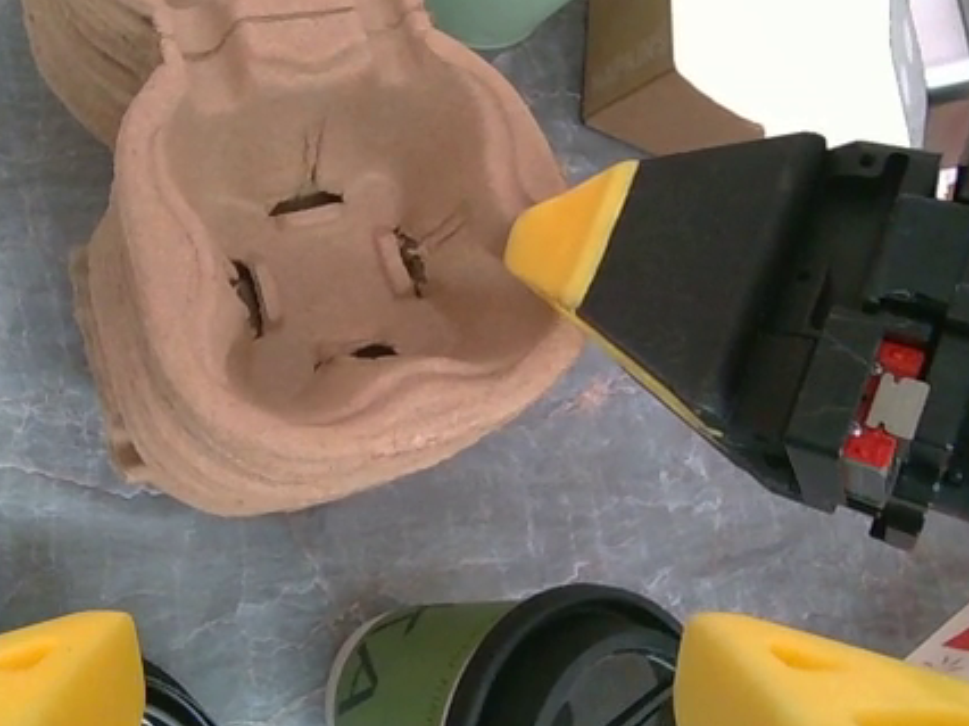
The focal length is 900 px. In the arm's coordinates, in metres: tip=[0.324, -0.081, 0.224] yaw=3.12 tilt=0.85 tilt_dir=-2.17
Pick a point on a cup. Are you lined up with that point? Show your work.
Cup: pixel (417, 722)
Going straight down, the gripper lands at: (51, 578)
Offset right in the picture ≈ 0.080 m
Offset up in the picture ≈ -0.036 m
Picture right, in the arm's axes = (cos(yaw), sin(yaw)) = (cos(3.12), sin(3.12)) = (-1.000, 0.022)
Picture up, in the arm's axes = (-sin(yaw), cos(yaw)) = (-0.022, -1.000)
Move = offset right × picture right + offset up × picture up = 0.080 × (-1.000, 0.022) + (-0.036) × (-0.022, -1.000) = (-0.079, 0.038) m
Goal = tip + move = (0.324, -0.081) + (-0.079, 0.038) = (0.245, -0.043) m
Length of the move = √((-0.079)² + 0.038²) = 0.088 m
Lined up (within 0.02 m)? 0.088 ≥ 0.02, so no
